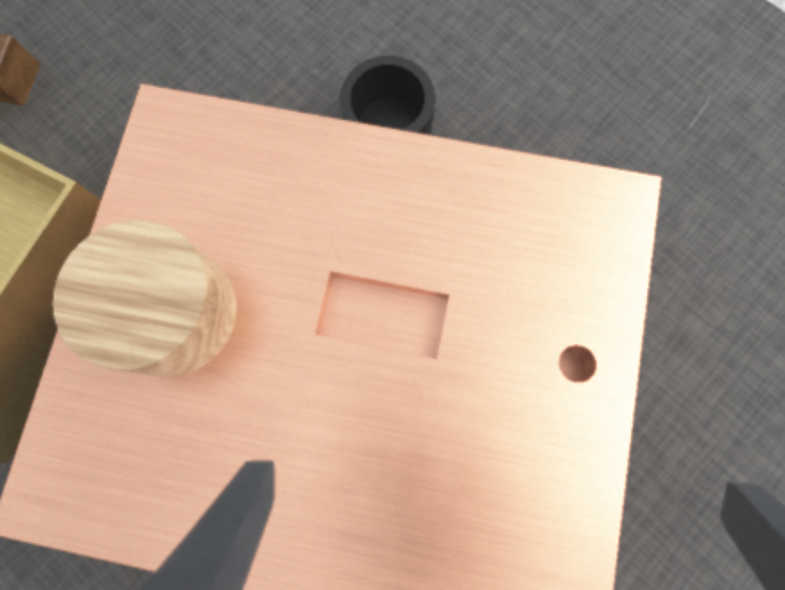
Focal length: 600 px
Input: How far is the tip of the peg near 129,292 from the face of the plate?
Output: 32 mm.
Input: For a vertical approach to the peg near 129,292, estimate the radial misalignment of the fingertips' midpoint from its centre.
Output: 111 mm.
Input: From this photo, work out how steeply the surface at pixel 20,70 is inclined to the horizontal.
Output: 90°.
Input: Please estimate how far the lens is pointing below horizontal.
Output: 78°.
